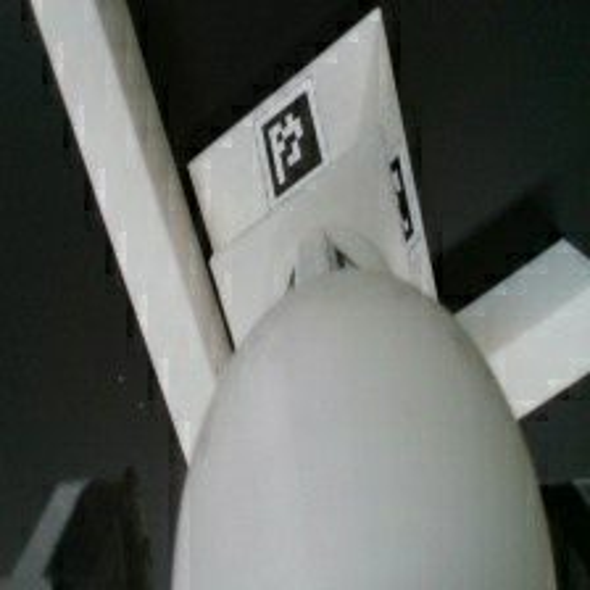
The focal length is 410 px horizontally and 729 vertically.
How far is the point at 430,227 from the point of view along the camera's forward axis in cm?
18.9

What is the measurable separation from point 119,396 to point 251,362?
0.17 meters

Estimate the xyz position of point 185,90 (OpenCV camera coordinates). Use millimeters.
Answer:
(-48, -48, 178)

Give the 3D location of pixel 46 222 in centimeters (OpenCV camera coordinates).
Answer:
(-11.4, -1.7, 18.8)

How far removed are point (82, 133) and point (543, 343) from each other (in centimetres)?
18.1

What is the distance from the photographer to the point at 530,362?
168 millimetres

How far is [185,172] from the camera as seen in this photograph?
18.3 cm

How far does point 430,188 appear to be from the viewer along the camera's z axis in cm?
18.6

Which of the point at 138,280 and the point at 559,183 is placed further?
the point at 559,183

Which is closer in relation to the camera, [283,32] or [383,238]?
[383,238]

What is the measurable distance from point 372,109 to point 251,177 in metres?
0.05

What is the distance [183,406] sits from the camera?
17.2cm

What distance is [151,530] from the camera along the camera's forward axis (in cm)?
21.7

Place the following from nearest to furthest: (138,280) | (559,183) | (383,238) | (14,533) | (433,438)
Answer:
(433,438), (383,238), (138,280), (559,183), (14,533)

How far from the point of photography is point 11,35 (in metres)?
0.17

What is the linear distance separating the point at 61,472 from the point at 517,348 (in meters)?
0.22

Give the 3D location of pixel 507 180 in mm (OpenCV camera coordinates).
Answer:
(92, -28, 186)

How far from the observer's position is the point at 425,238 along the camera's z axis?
0.19 meters

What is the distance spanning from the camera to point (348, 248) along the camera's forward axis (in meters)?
0.12

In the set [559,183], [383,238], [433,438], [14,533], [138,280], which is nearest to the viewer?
[433,438]

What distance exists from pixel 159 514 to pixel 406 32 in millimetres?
177

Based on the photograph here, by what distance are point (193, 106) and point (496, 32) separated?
0.422ft
